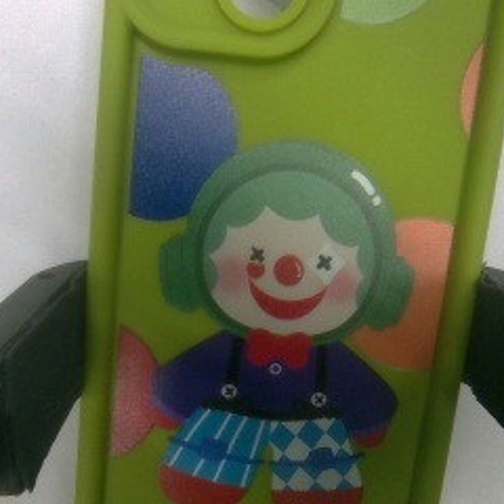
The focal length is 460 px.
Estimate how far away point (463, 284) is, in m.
0.080
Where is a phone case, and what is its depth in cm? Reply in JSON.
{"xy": [301, 135], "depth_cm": 7.7}
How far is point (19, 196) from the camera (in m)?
0.100
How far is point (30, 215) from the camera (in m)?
0.101
